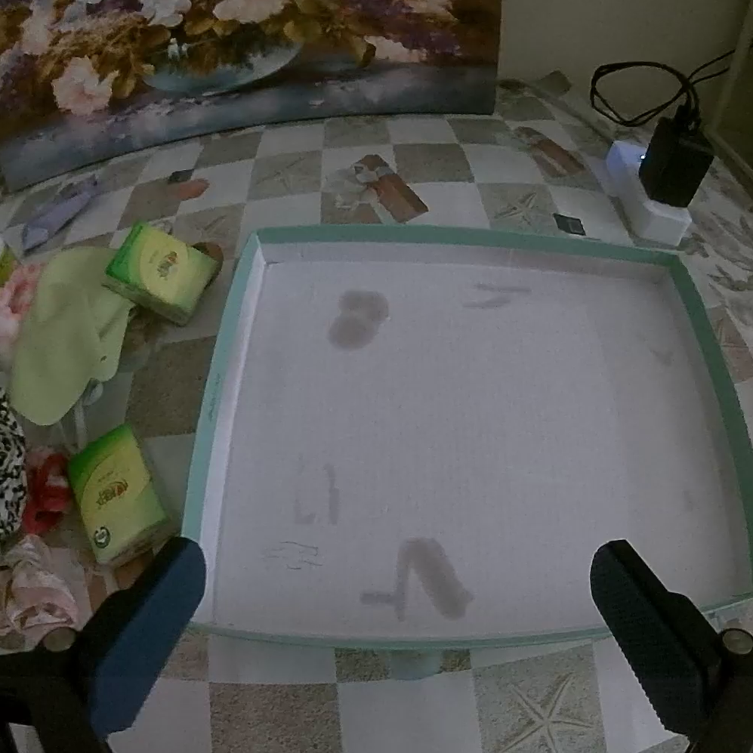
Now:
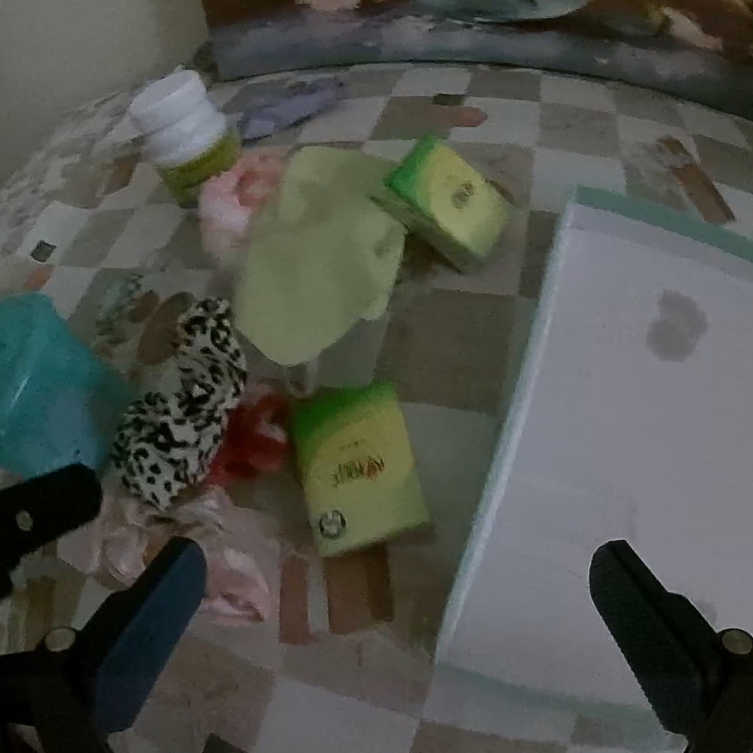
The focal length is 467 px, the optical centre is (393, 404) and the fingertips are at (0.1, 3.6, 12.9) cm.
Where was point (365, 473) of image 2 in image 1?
[116, 494]
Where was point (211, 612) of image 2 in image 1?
[39, 625]
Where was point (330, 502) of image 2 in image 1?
[98, 521]
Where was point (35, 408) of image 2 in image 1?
out of view
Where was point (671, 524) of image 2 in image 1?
[374, 480]
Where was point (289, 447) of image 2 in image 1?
[70, 489]
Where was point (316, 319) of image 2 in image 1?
[61, 388]
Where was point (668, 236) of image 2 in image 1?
[345, 246]
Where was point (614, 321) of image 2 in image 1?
[300, 331]
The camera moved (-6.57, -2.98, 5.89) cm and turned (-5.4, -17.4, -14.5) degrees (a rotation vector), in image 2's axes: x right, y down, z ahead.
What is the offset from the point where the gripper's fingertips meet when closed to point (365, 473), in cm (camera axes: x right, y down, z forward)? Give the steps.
Match in image 1: (116, 494)
Lens distortion: too large to triangulate
Estimated depth ≈ 17.6 cm
Right of the camera = (x - centre x) · depth / focal length = (365 - 393) · 17.6 / 467 = -1.1 cm
Down from the camera = (y - centre y) · depth / focal length = (473 - 404) · 17.6 / 467 = 2.6 cm
From the fingertips = (right, down, depth) - fingertips = (-1.1, 2.6, 17.6) - (0.1, 3.6, 12.9) = (-1.2, -1.0, 4.7) cm
Between the fingers? no
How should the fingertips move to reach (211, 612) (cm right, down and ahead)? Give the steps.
Match in image 1: (39, 625)
Lens distortion: too large to triangulate
Estimated depth ≈ 15.8 cm
Right of the camera ≈ -7.0 cm
Down from the camera ≈ 8.1 cm
From the fingertips = (right, down, depth) - fingertips = (-7.0, 8.1, 15.8) - (0.1, 3.6, 12.9) = (-7.1, 4.5, 2.9) cm
Between the fingers? no
